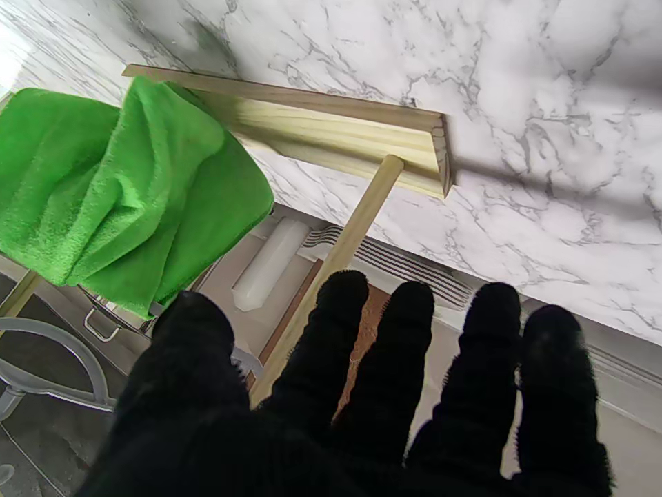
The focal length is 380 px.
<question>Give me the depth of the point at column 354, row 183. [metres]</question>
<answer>0.390 metres</answer>
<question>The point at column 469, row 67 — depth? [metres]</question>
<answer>0.186 metres</answer>
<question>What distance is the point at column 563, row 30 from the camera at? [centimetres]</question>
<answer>14.7 centimetres</answer>
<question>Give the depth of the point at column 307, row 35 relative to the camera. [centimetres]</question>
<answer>22.6 centimetres</answer>
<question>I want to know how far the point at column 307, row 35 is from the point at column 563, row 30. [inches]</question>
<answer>5.4 inches</answer>
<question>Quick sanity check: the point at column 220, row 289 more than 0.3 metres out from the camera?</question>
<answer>Yes</answer>
